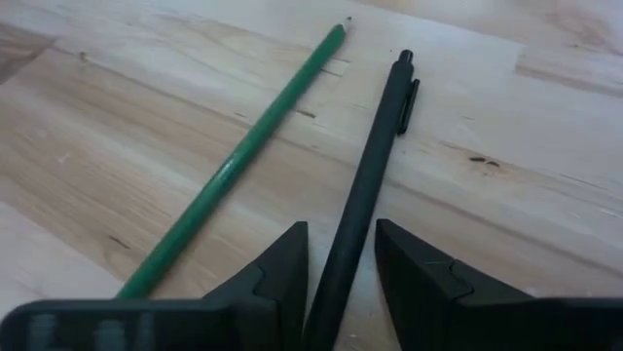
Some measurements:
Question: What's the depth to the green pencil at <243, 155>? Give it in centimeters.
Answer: 13 cm from the camera.

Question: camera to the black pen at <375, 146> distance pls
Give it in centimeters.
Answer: Maybe 12 cm.

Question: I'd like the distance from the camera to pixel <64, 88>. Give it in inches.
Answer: Estimated at 6 in.

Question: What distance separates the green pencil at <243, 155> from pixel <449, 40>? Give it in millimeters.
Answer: Around 116 mm.

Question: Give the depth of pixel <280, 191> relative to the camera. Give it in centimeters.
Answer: Its depth is about 12 cm.

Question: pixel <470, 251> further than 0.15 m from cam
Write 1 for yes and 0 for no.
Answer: 0

